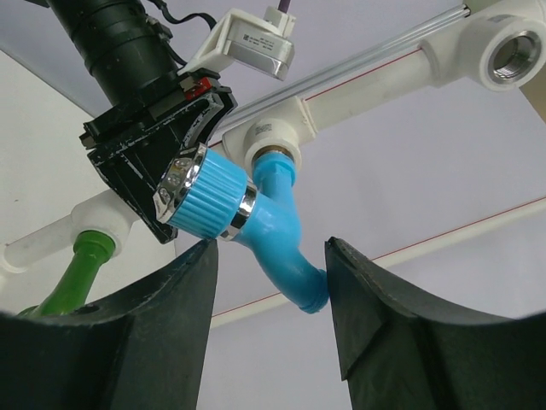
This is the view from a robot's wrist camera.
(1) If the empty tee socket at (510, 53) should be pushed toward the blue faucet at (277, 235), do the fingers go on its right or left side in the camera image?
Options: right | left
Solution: right
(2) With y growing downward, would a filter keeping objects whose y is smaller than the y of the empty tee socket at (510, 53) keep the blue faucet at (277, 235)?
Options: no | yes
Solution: no
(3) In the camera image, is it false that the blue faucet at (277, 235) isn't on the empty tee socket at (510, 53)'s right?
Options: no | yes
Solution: no
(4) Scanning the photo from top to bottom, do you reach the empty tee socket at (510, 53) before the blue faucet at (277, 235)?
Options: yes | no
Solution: yes
